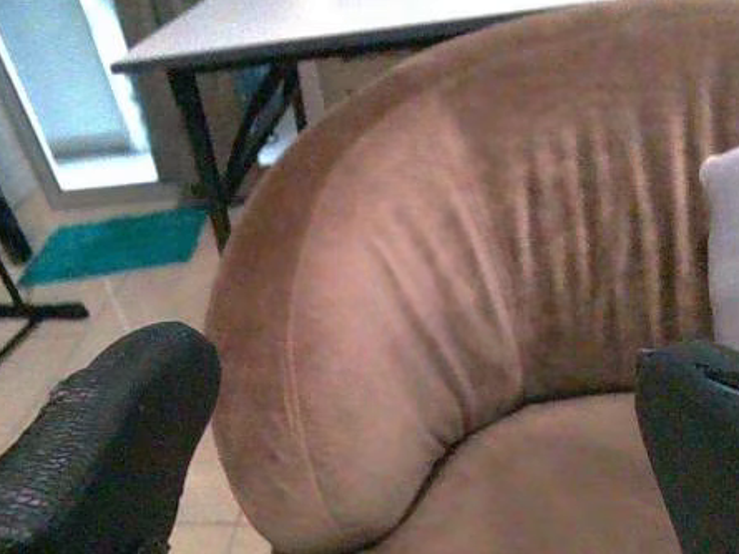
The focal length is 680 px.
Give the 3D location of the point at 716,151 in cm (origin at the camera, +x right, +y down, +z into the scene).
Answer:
(31.6, -11.4, 62.1)

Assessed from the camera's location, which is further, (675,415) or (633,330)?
(633,330)

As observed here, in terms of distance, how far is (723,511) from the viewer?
7.7cm

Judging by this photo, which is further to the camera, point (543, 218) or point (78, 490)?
point (543, 218)

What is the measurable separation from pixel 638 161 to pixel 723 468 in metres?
0.607

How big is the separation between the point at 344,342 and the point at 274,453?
10.1 cm

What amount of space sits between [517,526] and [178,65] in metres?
0.657

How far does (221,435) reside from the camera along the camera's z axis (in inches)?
20.43

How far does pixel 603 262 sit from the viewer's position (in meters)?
0.645

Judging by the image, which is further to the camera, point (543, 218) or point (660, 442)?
point (543, 218)

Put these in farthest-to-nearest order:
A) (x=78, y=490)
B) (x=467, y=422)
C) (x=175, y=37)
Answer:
1. (x=175, y=37)
2. (x=467, y=422)
3. (x=78, y=490)

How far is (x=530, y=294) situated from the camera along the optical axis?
0.653 m

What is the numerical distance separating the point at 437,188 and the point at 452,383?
18.3 cm

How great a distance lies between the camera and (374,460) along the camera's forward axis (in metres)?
0.554

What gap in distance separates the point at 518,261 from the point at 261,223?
245 millimetres

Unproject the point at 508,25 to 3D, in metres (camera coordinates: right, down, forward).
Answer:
(0.140, -0.250, 0.689)

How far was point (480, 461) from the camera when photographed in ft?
2.138

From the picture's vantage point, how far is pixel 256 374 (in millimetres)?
508

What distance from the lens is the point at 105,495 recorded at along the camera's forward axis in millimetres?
66

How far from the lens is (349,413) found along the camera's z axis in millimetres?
532

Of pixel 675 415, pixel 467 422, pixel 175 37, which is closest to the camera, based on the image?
pixel 675 415

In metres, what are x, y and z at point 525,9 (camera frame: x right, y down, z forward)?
(0.170, -0.291, 0.752)

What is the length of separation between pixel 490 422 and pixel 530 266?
170mm
